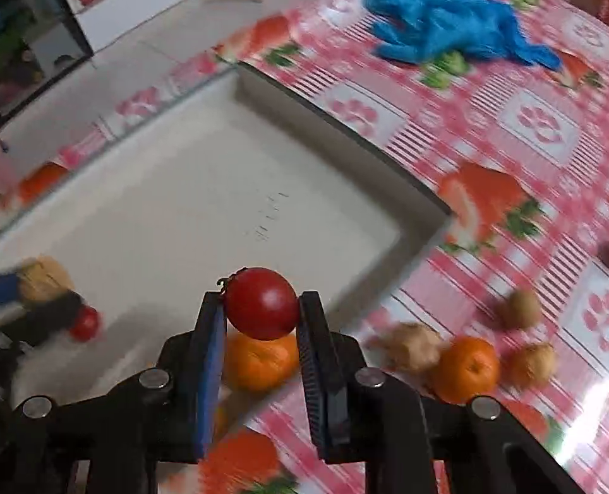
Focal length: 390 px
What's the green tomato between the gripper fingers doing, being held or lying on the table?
It's being held, but the tomato is red, not green.
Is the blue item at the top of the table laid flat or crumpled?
It's crumpled up in a loose heap.
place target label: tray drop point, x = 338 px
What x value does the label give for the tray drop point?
The label gives x = 338 px.
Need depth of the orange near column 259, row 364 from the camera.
Its depth is about 7.2 inches.
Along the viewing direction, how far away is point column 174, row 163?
Looks like 11.1 inches.
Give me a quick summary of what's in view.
A black gripper holds a small red tomato over a white-bottomed tray on a strawberry-print tablecloth, with orange fruit, some brownish round items and a crumpled blue item around.
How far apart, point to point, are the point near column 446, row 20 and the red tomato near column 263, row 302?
Roughly 13.5 inches in a straight line.
